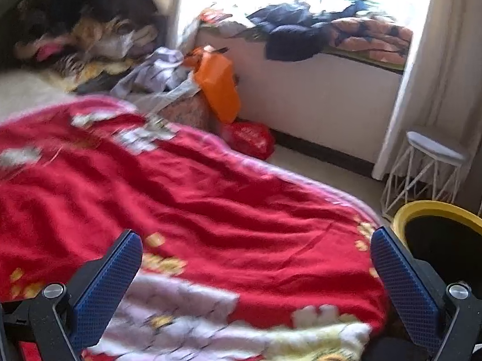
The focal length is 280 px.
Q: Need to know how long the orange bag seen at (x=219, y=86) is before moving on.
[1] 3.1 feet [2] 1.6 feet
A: [2] 1.6 feet
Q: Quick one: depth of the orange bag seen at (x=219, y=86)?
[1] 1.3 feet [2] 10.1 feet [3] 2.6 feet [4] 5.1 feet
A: [4] 5.1 feet
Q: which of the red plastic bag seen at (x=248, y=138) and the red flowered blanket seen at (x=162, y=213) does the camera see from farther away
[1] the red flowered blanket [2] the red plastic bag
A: [2] the red plastic bag
